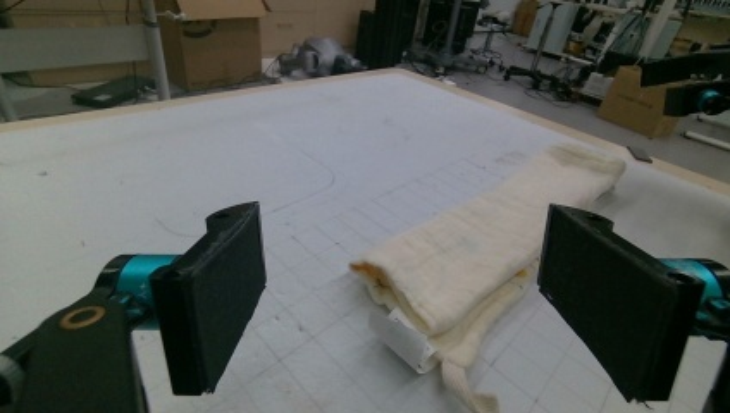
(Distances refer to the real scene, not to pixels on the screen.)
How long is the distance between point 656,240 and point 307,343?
0.987 feet

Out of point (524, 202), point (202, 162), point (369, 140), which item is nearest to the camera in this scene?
point (524, 202)

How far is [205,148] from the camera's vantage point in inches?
13.53

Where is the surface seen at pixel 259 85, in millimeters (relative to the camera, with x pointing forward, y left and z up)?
(2465, 702, 803)

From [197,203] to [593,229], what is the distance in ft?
0.848

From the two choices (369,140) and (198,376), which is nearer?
(198,376)

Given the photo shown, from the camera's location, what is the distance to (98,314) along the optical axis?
6.6 centimetres

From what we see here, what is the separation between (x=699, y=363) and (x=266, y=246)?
263mm

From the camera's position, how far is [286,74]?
2.602 metres

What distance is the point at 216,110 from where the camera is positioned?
41.9 cm

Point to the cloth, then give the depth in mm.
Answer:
(481, 250), 241 mm

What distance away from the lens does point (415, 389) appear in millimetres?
175

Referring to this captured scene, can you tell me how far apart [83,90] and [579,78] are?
142.18 inches

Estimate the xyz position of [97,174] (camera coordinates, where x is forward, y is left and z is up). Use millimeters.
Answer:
(289, 209, 25)

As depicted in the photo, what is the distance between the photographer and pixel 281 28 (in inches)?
112.94

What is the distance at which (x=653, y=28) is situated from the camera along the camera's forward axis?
3.060 metres

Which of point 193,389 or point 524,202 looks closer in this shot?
point 193,389

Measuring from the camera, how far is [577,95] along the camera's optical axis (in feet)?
10.446
